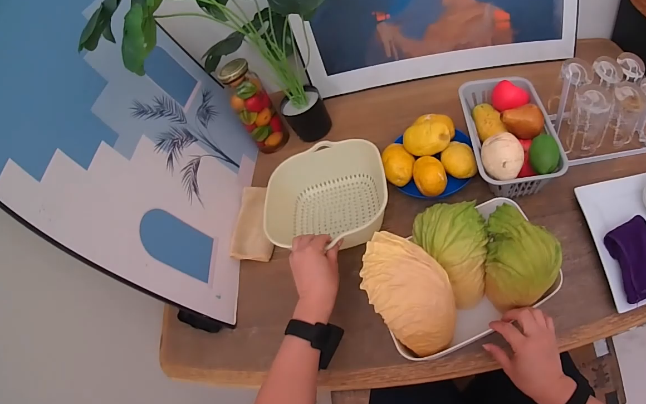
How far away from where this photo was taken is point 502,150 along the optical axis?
18.61 inches

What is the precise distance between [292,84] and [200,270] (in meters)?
0.44

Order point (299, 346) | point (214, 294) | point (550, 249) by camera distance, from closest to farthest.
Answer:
point (550, 249) < point (299, 346) < point (214, 294)

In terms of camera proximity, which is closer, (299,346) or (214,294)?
(299,346)

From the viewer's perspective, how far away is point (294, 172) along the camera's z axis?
2.105 ft

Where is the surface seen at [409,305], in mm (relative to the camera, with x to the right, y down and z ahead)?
(92, 115, 357)

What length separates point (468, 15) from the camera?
66.4 centimetres

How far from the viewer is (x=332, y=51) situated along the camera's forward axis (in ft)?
2.55

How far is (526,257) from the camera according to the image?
0.33 m

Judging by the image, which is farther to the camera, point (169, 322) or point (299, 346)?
point (169, 322)

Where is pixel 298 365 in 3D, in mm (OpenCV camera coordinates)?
(-38, 199, 388)

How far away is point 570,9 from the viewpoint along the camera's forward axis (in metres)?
0.58

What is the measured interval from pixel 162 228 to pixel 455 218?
47.9cm

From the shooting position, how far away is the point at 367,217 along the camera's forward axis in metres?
0.55

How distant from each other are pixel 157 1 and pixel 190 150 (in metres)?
0.31

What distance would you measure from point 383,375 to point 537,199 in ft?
1.35

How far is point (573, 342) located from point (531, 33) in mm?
720

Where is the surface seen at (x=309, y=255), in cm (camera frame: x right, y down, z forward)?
(-2.0, 7.4, 47.2)

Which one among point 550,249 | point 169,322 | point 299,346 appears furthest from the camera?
point 169,322

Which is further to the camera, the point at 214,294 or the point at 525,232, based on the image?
the point at 214,294

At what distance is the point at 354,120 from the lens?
83.1 centimetres

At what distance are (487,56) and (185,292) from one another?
851mm

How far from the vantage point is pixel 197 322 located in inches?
24.49
